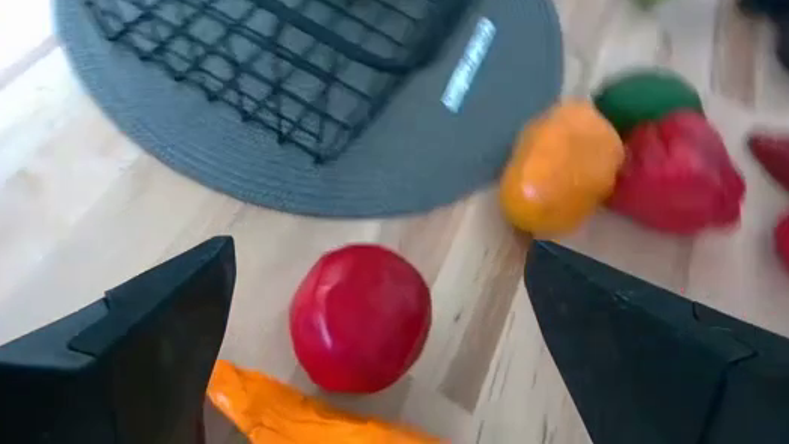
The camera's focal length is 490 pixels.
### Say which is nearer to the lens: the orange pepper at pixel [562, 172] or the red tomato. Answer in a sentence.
That would be the red tomato.

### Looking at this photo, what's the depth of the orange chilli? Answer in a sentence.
It's about 0.206 m away.

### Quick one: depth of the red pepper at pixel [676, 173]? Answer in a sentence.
It's 0.274 m away.

